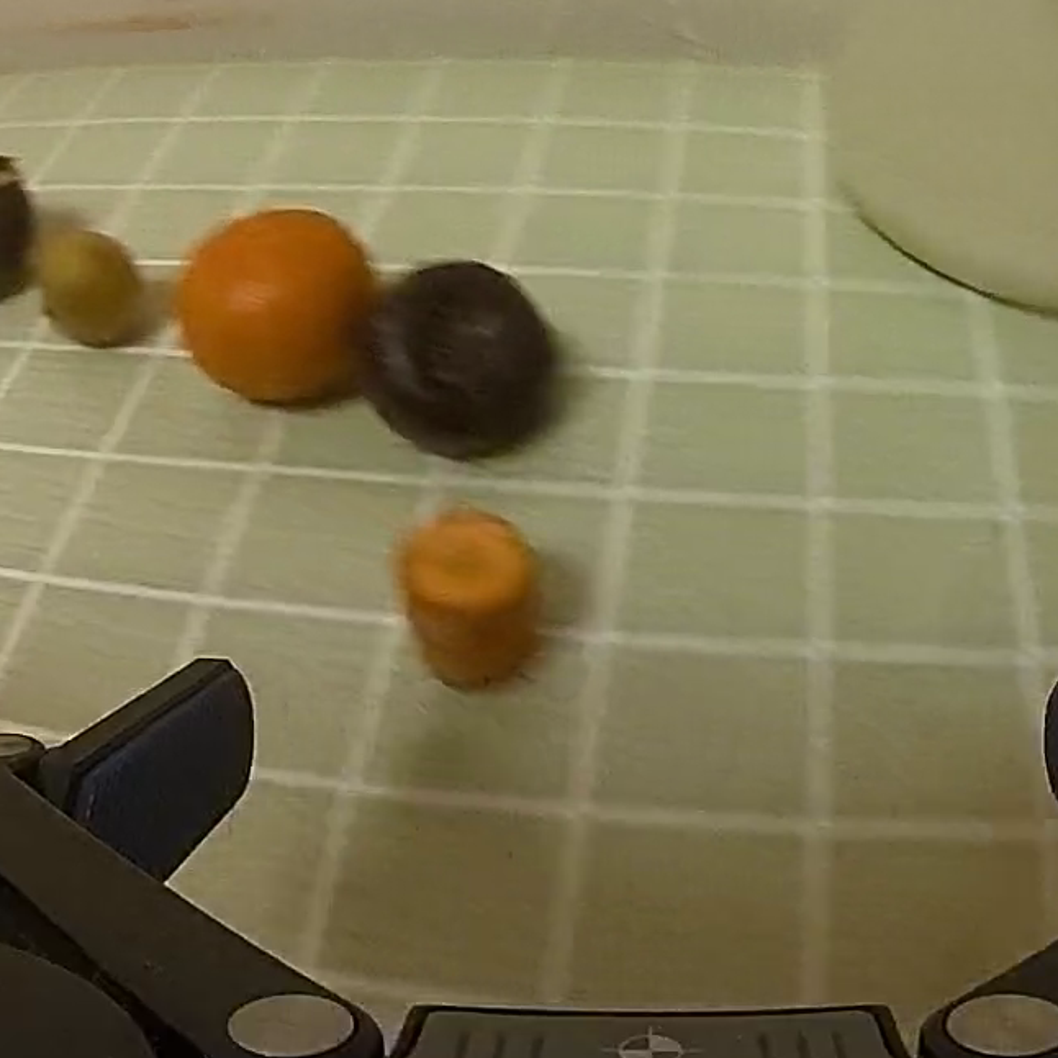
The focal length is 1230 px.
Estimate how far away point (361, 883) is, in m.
0.178
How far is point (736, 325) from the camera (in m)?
0.275
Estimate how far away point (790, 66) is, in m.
0.366
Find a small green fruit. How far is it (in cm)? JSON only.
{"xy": [92, 285], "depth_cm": 26.2}
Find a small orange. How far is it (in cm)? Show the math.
Pixel: (274, 292)
Edge pixels: (250, 398), (294, 208)
Span in pixels = sqrt((294 - 250)**2 + (398 - 208)**2) = 195 px
True span ~ 4.1 cm
Depth = focal length * true span / span in pixels = 1230 * 4.1 / 195 = 25.9 cm
